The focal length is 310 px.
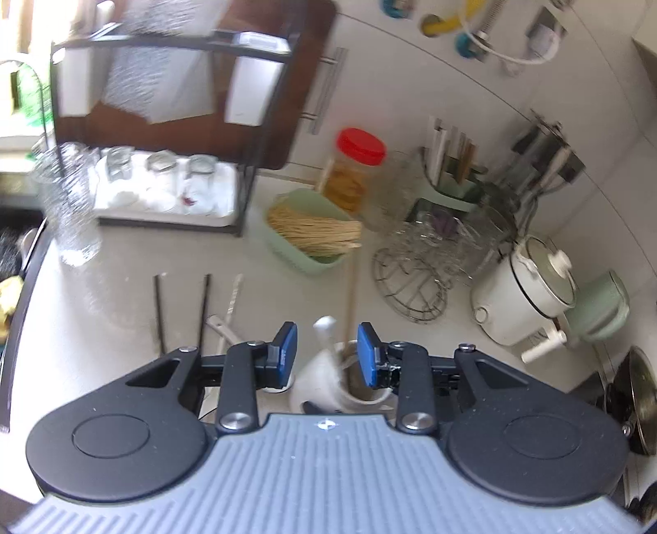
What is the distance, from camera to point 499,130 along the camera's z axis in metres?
0.584

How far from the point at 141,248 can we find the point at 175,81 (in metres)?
0.248

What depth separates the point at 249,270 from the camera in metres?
0.460

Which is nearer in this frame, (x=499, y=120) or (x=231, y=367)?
(x=231, y=367)

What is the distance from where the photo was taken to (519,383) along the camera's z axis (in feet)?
0.232

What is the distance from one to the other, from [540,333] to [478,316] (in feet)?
0.680

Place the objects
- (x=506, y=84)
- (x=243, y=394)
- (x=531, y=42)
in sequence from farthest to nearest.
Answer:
(x=506, y=84) > (x=531, y=42) > (x=243, y=394)

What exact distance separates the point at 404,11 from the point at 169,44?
348 millimetres

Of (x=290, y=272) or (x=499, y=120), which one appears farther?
(x=499, y=120)

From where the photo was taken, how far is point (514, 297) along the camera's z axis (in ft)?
1.651

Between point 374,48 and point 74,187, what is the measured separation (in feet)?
1.596

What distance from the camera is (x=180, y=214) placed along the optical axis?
441mm

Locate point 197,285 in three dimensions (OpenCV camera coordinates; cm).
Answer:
(-18.5, 3.8, 40.8)

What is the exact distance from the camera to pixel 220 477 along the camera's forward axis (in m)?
0.042

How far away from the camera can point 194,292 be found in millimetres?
400

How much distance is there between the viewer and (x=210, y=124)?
0.418 m

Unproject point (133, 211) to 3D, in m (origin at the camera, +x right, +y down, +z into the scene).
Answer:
(-0.303, -0.073, 0.408)

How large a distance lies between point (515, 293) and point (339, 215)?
0.362 m

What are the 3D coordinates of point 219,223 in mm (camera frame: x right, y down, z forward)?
(-172, -56, 466)

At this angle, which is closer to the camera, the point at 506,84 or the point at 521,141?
the point at 506,84

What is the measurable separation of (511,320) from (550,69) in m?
0.563

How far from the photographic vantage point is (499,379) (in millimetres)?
78

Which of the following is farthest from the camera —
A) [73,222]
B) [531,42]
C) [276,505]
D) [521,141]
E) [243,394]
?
[521,141]
